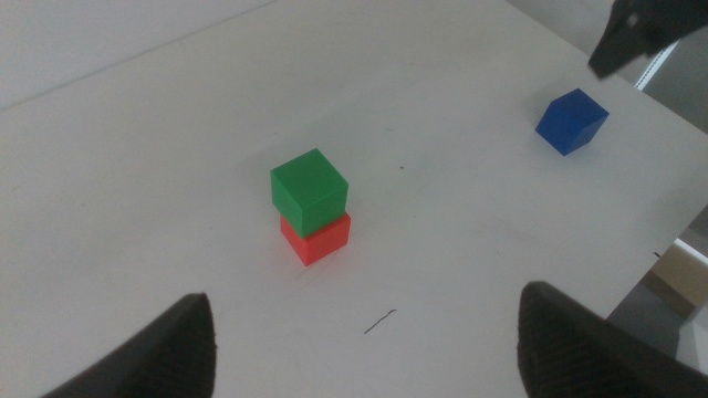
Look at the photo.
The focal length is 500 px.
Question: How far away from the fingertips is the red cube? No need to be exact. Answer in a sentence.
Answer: Measured from the fingertips, the red cube is 372 mm away.

